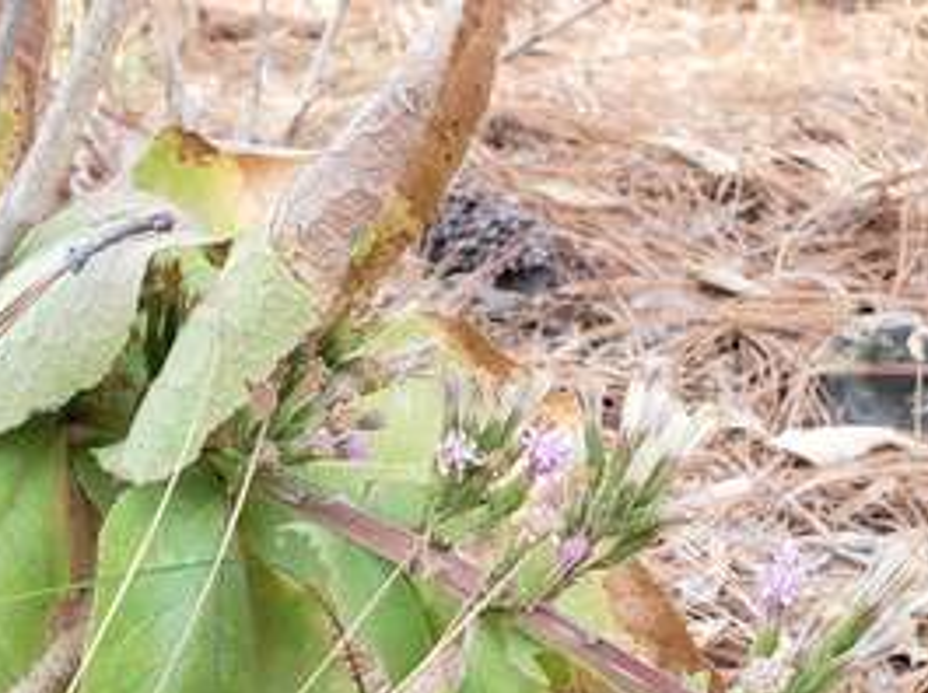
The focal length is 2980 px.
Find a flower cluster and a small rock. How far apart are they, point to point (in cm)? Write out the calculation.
Flower cluster: at (558, 477), depth: about 62.2 cm
Small rock: at (898, 376), depth: about 119.0 cm
Difference in the image plane: about 17.9 cm
Depth difference = 119.0 - 62.2 = 56.8 cm
Straight-line distance = sqrt(difference in the image plane^2 + depth difference^2) = sqrt(17.9^2 + 56.8^2) = 59.6 cm
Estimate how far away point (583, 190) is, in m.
1.427
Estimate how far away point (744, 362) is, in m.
1.224
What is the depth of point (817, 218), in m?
1.411
